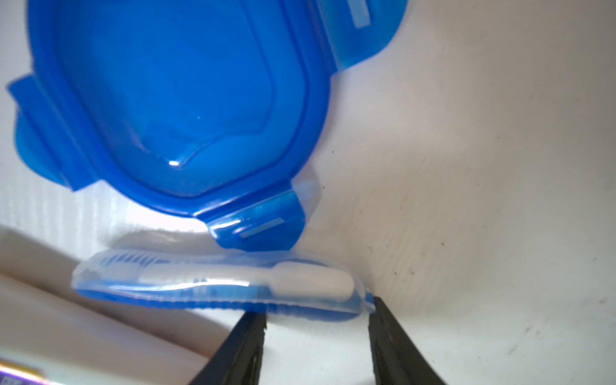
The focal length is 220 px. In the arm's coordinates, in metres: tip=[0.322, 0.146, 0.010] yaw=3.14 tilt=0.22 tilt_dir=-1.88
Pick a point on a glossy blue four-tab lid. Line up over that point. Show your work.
Glossy blue four-tab lid: at (174, 98)
Going straight down, the gripper lands at: (313, 304)
Offset right in the image ≈ -0.041 m
Offset up in the image ≈ 0.081 m
Image right, in the arm's axes = (cos(yaw), sin(yaw)) = (cos(3.14), sin(3.14)) = (-1.000, 0.002)
Image up, in the arm's axes = (-sin(yaw), cos(yaw)) = (-0.002, -1.000)
Move = offset right * image right + offset up * image up = -0.041 * (-1.000, 0.002) + 0.081 * (-0.002, -1.000) = (0.041, -0.081) m
Goal = tip + move = (0.322, 0.146) + (0.041, -0.081) = (0.363, 0.065) m
Distance to move = sqrt(0.041^2 + (-0.081)^2) = 0.091 m
Lined up before moving (within 0.02 m)? 0.091 >= 0.02, so no
